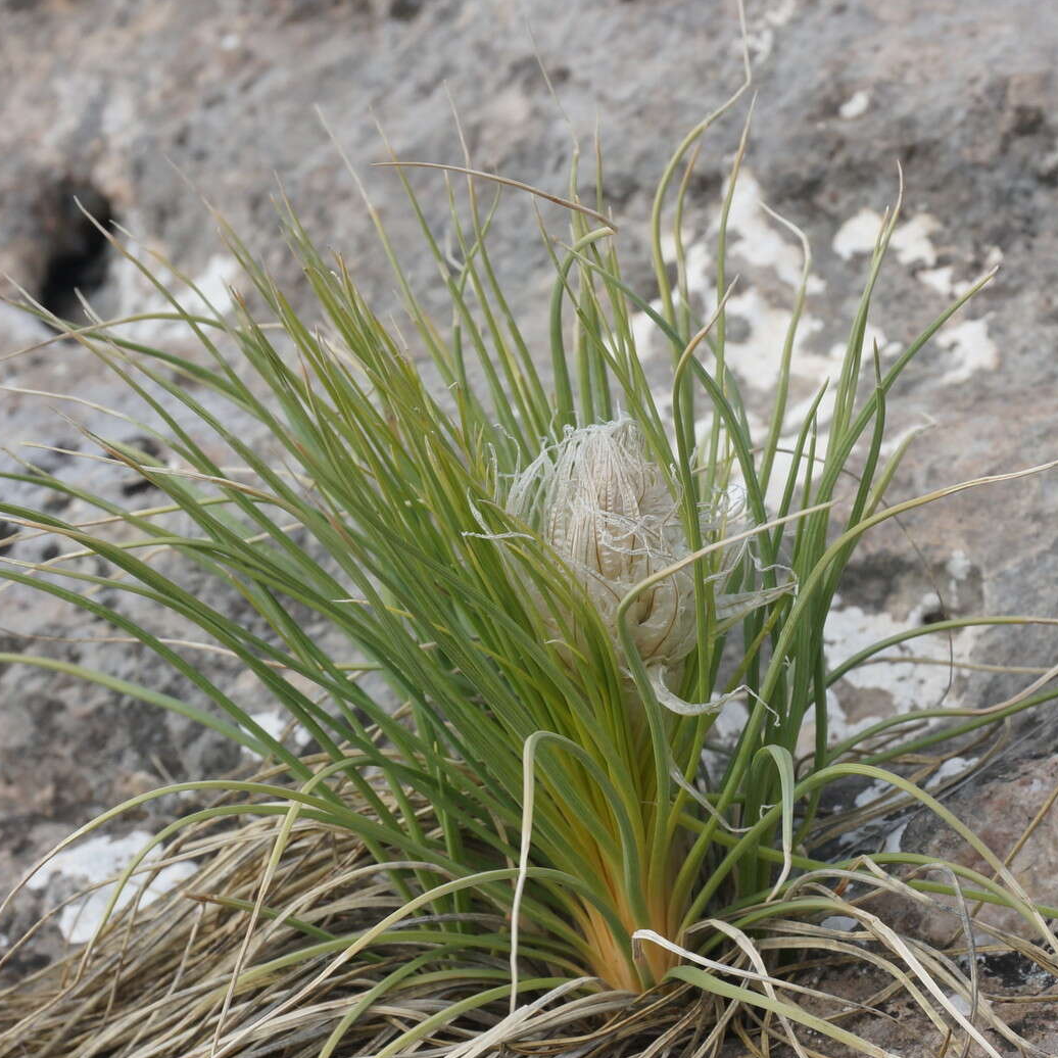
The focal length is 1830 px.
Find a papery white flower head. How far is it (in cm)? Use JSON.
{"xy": [616, 531], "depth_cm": 45.9}
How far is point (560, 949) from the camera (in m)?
0.501
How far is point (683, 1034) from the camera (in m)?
0.480
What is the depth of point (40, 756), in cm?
65.3
